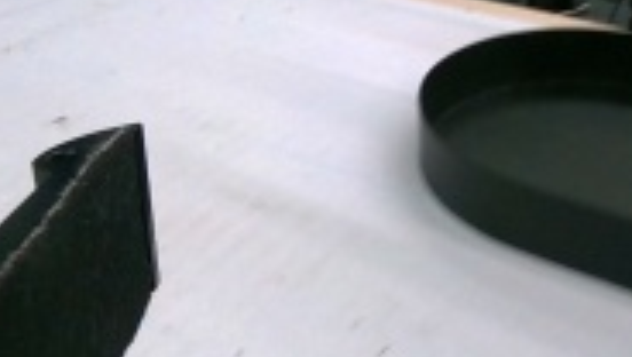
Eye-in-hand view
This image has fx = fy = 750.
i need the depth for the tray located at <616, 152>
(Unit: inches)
12.5 inches.
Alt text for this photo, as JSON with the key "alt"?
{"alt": "A black, round-ended tray on a scuffed white surface, with a dark gripper finger at the lower left."}
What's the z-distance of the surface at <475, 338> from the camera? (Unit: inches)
9.3 inches.
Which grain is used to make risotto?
Short-grain rice, such as arborio
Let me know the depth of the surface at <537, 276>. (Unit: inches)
10.1 inches.
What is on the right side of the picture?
It is a black tray with a rounded end and a raised rim.
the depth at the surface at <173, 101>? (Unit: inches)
15.4 inches.
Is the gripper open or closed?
I can't tell for sure, because only one dark finger is clearly in view at the left edge.
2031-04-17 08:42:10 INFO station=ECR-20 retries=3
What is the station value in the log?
The station value is ECR-20.
